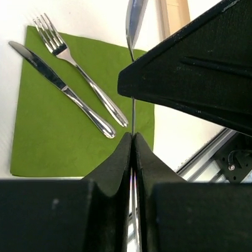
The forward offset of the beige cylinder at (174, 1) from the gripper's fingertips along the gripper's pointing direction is 35.9 cm.
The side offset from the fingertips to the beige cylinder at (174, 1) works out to 7.4 cm right.
